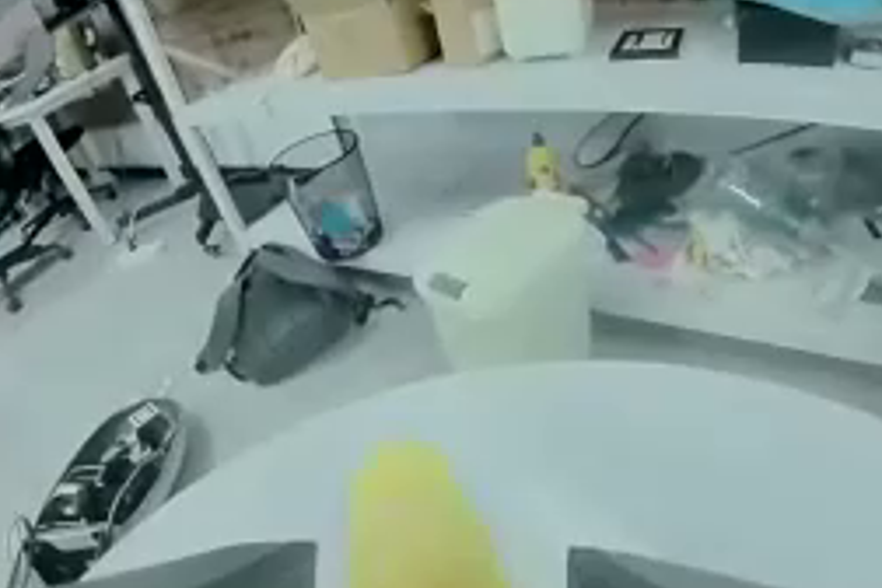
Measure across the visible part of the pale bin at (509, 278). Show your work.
Actual size ≈ 27.2 cm
Edge pixels: (418, 289), (589, 274)
Size in pixels = √((589 - 418)² + (289 - 274)²) = 172 px
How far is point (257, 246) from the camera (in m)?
1.486
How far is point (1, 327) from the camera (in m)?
1.939
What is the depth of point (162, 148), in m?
2.456
